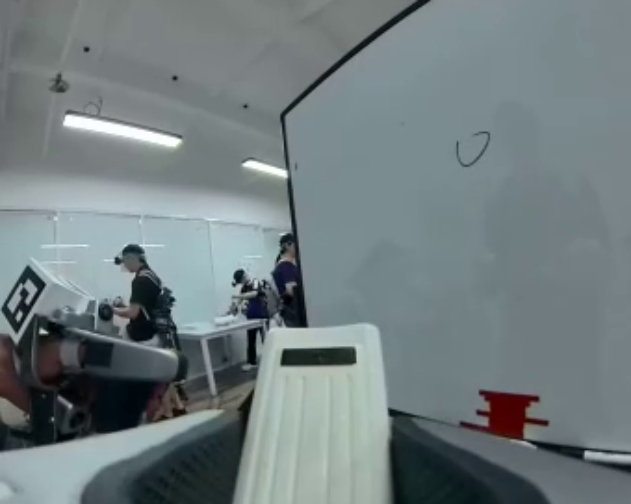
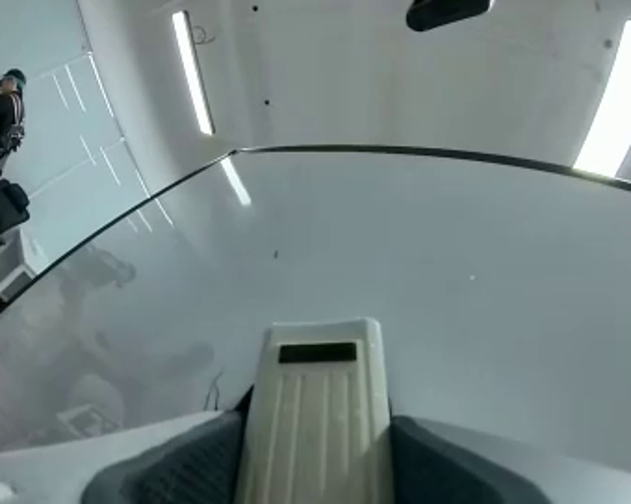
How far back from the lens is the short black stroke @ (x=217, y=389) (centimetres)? 14.3 cm
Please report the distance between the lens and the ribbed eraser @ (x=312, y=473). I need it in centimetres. 7.3 cm
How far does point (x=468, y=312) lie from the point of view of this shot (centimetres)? 14.9 cm
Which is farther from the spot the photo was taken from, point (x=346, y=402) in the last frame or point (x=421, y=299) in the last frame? Point (x=421, y=299) in the last frame
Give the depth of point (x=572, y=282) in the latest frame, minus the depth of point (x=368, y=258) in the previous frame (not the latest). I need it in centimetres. -53.9 cm
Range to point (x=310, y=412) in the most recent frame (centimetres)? 8.8 cm
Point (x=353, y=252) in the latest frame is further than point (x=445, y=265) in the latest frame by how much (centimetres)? 3.1 cm
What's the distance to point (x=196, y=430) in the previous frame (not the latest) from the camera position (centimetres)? 6.9 cm
